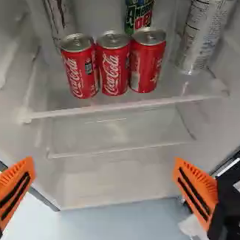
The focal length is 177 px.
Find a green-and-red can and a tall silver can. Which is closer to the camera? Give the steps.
Green-and-red can: pixel (139, 6), depth ~ 38.8 cm
Tall silver can: pixel (208, 23), depth ~ 28.5 cm
Comparison: 28.5 < 38.8
Closer: tall silver can
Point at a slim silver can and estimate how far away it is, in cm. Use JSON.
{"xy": [56, 6], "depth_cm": 34.9}
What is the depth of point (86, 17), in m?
0.45
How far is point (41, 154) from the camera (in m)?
0.42
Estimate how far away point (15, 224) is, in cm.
56.0
